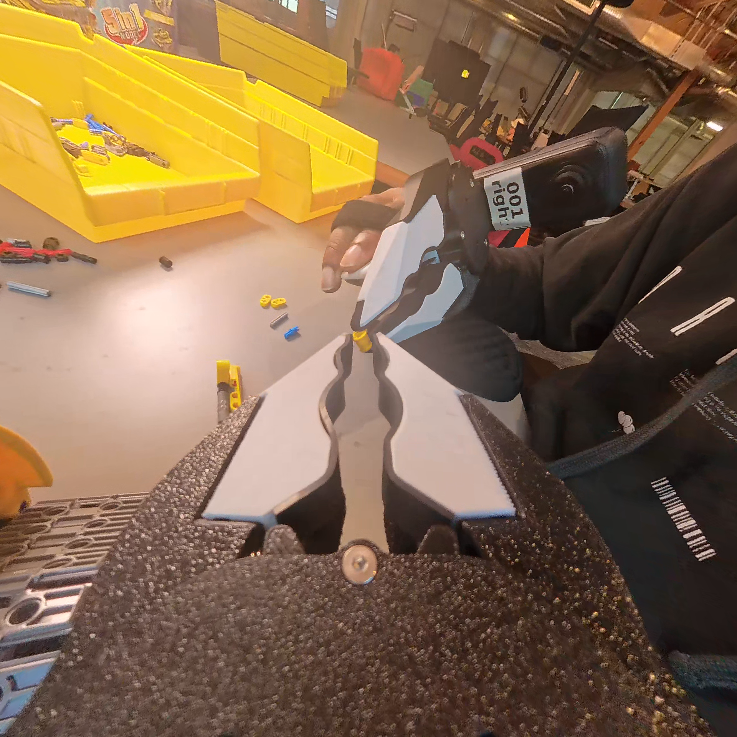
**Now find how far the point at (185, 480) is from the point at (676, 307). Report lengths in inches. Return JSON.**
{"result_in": 12.1}

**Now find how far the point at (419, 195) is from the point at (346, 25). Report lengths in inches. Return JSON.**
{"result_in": 221.3}

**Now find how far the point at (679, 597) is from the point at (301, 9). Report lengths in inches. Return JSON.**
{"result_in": 138.5}

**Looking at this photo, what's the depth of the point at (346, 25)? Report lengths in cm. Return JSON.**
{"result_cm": 388.1}

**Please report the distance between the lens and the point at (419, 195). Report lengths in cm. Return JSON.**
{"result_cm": 17.3}

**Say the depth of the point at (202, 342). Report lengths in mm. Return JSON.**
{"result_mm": 243}

